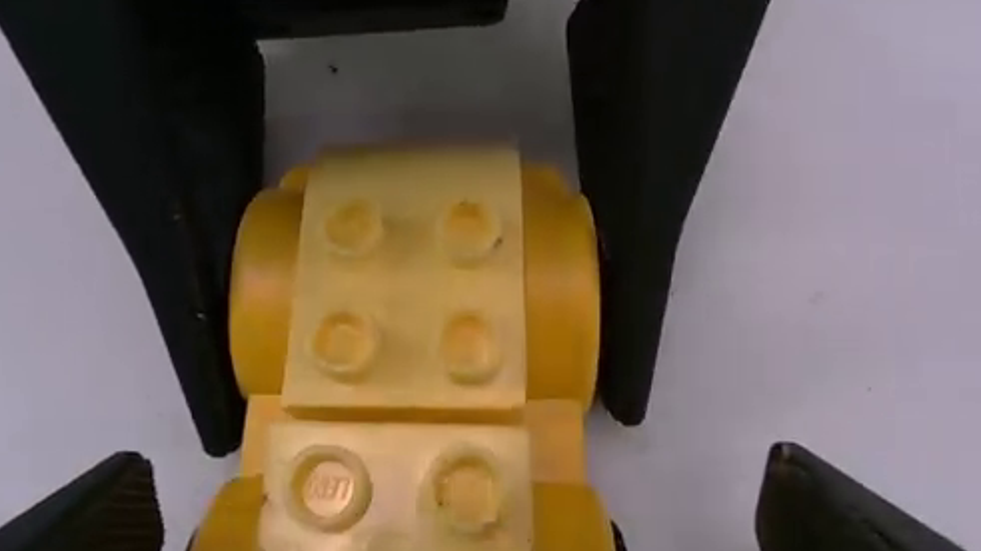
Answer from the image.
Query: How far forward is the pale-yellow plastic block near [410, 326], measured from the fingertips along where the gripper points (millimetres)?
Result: 16 millimetres
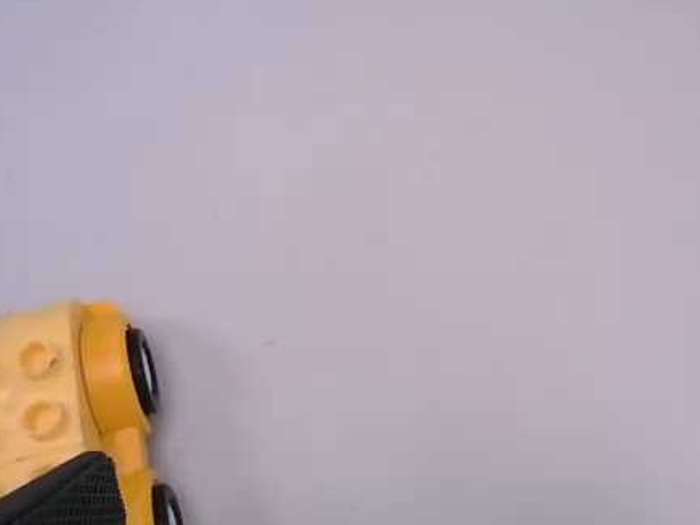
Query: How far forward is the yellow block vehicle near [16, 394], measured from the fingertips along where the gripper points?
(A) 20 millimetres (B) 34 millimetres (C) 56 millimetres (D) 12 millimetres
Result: C
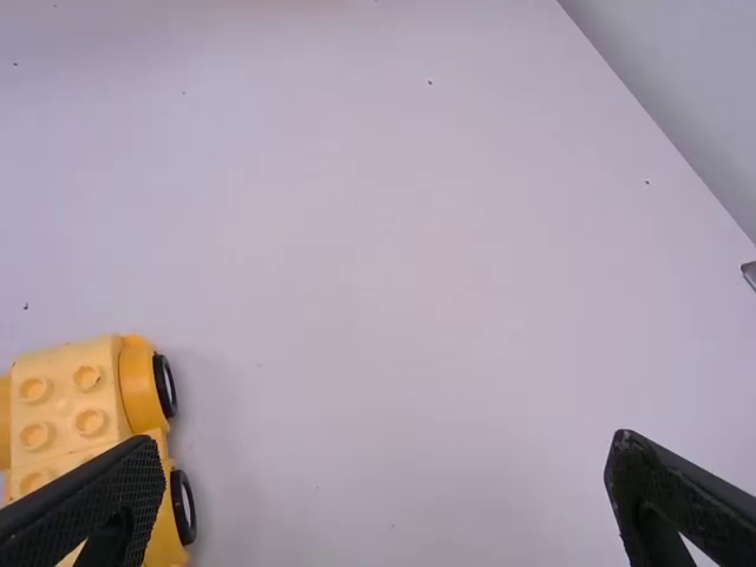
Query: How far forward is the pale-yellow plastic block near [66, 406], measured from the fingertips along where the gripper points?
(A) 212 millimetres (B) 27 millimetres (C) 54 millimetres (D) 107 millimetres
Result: C
